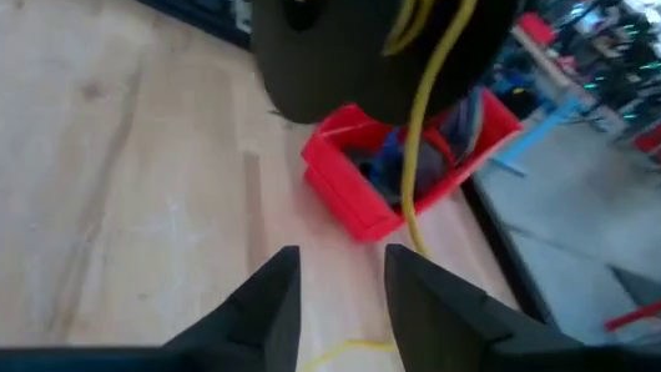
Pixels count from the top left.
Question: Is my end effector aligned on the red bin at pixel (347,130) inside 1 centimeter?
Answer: no

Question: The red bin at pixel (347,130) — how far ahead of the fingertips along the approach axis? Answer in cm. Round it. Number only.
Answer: 25

